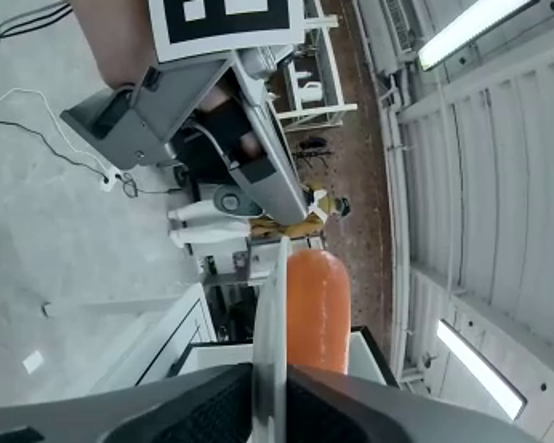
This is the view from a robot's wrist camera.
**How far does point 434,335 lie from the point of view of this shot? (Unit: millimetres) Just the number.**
2733

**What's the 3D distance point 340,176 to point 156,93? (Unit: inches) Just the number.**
123.6

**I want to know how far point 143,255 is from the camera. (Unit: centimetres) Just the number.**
172.2

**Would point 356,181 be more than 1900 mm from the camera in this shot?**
Yes

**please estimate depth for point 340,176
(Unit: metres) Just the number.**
3.082

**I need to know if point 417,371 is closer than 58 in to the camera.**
No

